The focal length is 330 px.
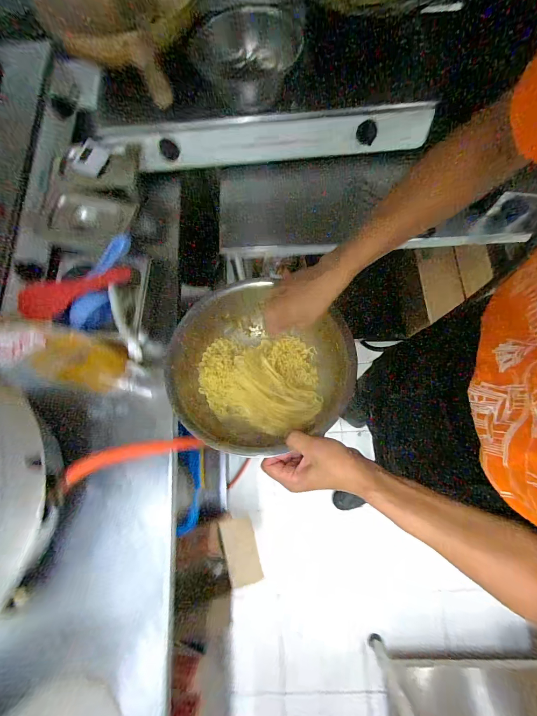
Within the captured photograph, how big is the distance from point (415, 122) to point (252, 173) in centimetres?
34.8

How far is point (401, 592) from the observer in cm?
124.5

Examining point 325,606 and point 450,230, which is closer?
point 450,230

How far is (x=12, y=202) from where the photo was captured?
0.673 metres

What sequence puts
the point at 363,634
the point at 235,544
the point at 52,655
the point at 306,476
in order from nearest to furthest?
the point at 306,476 → the point at 52,655 → the point at 235,544 → the point at 363,634

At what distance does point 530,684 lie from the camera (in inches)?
38.92

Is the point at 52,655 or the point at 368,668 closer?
the point at 52,655

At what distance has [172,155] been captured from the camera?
0.710 metres

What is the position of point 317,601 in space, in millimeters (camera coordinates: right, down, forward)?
(181, 906, 1228)

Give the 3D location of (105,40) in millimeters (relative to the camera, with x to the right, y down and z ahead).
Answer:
(-276, -538, 559)

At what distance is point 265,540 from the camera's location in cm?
131.9

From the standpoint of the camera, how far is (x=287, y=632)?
1170 mm

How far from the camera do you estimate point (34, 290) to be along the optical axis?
0.612 metres

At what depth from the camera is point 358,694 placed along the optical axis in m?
1.090

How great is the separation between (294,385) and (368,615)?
3.800 feet

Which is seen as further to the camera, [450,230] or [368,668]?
[368,668]

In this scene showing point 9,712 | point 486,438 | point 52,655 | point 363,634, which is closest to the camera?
point 486,438

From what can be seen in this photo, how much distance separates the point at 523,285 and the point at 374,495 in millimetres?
269

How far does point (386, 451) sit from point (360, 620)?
112.1 centimetres

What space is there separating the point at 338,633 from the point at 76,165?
160.2 centimetres

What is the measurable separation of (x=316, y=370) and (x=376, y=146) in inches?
20.18

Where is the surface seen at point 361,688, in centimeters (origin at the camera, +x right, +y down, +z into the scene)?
(30.8, 109.5, 109.5)

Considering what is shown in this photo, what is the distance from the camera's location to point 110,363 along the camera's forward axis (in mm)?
608
